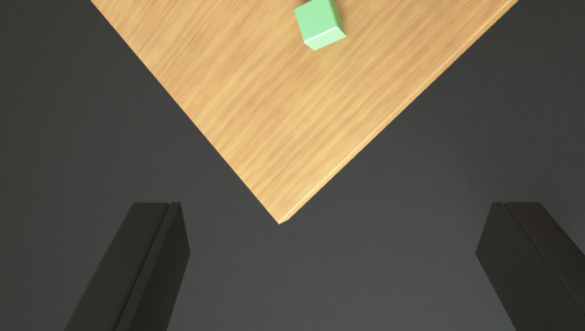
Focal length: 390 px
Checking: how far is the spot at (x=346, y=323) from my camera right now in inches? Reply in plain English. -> That's 46.9 inches.
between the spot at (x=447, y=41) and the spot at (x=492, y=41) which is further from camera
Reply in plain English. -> Looks like the spot at (x=492, y=41).
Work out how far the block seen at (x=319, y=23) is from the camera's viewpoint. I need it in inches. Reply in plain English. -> Its depth is about 13.2 inches.
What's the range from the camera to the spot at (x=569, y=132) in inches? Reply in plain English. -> It's about 37.9 inches away.
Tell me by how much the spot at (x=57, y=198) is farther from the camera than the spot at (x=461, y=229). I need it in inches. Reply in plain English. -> It's 21.3 inches deeper.
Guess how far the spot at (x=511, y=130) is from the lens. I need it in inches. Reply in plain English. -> Roughly 39.7 inches from the viewpoint.
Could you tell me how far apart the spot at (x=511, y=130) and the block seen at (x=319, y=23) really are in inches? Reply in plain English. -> ~34.0 inches
